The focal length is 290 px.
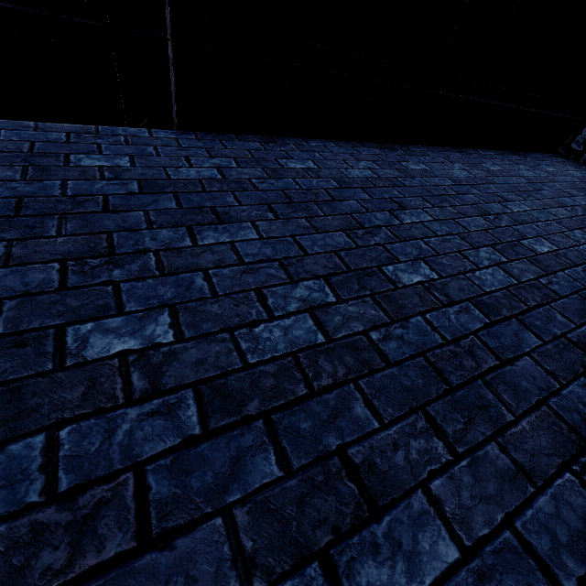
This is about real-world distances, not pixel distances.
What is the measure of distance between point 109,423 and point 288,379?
1.86 feet

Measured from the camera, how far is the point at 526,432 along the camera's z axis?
111 centimetres

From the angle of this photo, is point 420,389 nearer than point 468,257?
Yes

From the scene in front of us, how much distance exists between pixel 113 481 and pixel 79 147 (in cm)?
218

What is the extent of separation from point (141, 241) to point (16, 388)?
31.4 inches

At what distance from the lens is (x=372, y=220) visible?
83.3 inches

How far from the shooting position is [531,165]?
450cm

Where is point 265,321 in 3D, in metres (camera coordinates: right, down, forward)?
(-0.12, 0.12, 1.24)

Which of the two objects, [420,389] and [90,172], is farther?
[90,172]

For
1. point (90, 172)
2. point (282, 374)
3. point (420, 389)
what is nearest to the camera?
point (282, 374)

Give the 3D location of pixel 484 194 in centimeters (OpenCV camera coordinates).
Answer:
(199, -102, 304)

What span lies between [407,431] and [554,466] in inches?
21.3

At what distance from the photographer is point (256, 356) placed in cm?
112

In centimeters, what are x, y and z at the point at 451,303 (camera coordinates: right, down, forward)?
(87, 6, 160)

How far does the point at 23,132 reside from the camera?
2.01 m

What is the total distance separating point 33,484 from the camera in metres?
0.73

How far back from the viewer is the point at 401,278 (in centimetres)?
167

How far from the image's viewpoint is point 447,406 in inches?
44.3

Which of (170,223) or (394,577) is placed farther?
(170,223)

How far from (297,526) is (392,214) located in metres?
2.06

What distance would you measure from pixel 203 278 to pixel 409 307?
1033mm

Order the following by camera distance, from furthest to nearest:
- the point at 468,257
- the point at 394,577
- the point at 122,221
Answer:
1. the point at 468,257
2. the point at 122,221
3. the point at 394,577

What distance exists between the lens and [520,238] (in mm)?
2416
